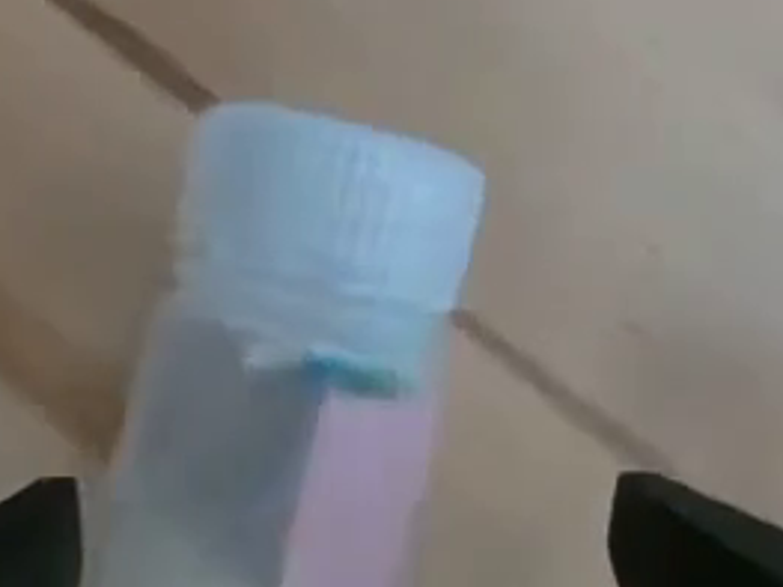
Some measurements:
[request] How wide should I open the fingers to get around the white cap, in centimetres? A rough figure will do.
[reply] 3 cm
